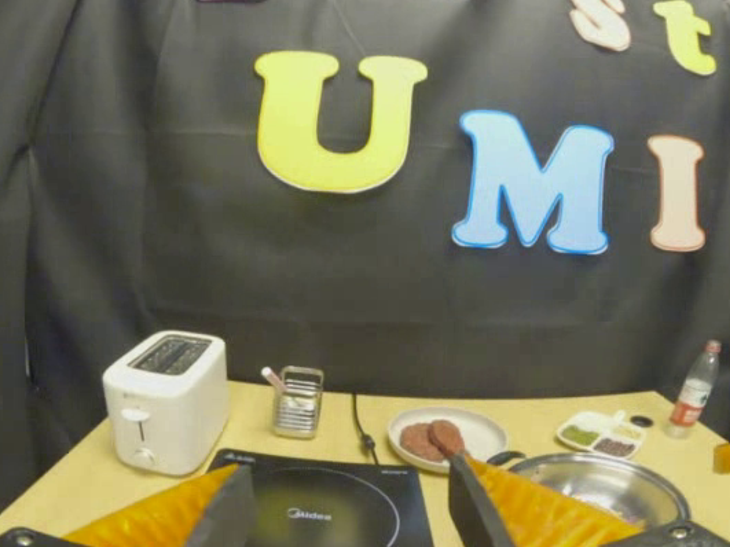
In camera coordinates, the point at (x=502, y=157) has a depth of 89.6 cm.
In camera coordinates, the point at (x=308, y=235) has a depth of 90.7 cm.
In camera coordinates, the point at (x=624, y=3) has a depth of 82.7 cm.
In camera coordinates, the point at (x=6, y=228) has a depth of 71.7 cm.
